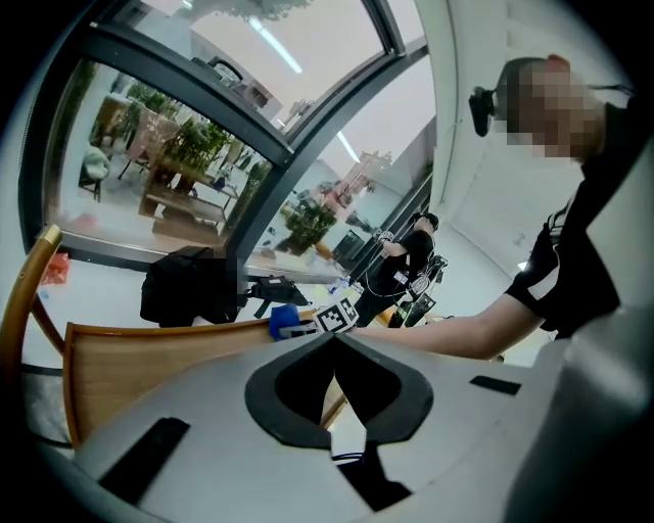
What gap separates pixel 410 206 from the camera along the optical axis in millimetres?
1832

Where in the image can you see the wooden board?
(132, 352)

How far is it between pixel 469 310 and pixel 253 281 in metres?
3.816

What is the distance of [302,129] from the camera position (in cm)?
47.8

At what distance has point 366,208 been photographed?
4.511 feet

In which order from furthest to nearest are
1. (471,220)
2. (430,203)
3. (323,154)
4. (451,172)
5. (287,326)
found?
(471,220)
(430,203)
(451,172)
(323,154)
(287,326)

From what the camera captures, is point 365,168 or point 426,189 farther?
point 426,189

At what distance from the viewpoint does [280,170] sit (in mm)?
548

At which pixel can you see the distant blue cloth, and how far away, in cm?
(282, 320), 37.6 cm

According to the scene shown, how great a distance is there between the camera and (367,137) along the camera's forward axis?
76.2 centimetres

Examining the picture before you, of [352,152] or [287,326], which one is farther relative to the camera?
[352,152]

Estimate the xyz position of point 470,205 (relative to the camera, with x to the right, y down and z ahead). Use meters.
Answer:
(2.548, -0.973, 2.149)

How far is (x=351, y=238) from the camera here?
1.589m

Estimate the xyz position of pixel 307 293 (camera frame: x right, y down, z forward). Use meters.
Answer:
(-0.181, 0.270, 1.182)

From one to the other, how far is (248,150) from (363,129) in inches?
24.72

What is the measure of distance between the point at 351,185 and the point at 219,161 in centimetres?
80.9

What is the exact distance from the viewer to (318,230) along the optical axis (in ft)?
3.716

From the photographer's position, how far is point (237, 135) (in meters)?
0.368

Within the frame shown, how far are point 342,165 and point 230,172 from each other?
2.016ft
